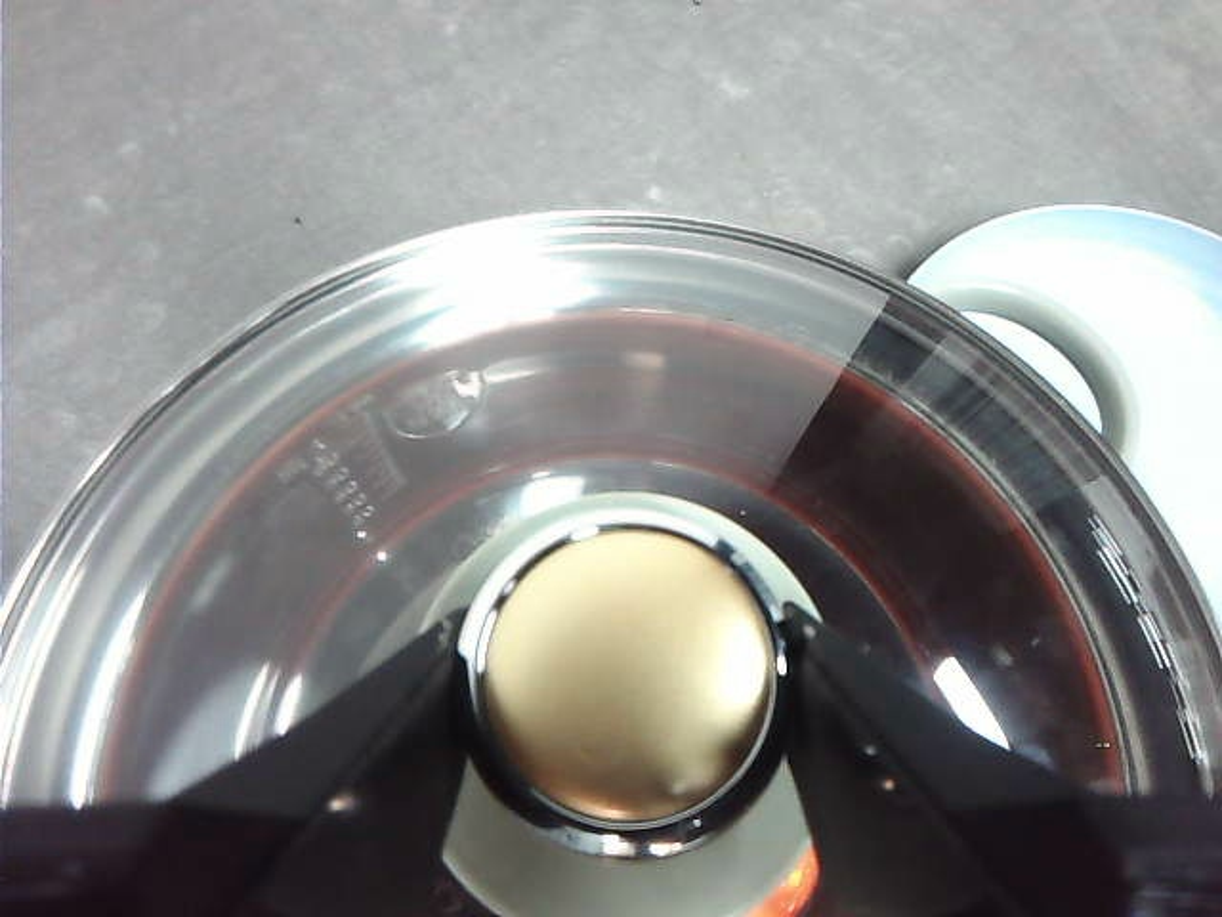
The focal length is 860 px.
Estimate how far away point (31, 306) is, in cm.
36.4
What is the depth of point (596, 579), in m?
0.117
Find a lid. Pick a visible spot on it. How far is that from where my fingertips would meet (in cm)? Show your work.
Where the fingertips would meet: pixel (624, 634), depth ≈ 13.3 cm
Lid: pixel (489, 377), depth ≈ 22.4 cm
Ahead = object depth - fingertip depth = 22.4 - 13.3 = 9.1 cm
Right of the fingertips ≈ -3.5 cm
Down from the fingertips ≈ -4.8 cm
Straight-line distance = √(ahead² + right² + down²) = √(9.1² + (-3.5)² + (-4.8)²) = 10.9 cm
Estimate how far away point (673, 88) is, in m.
0.419
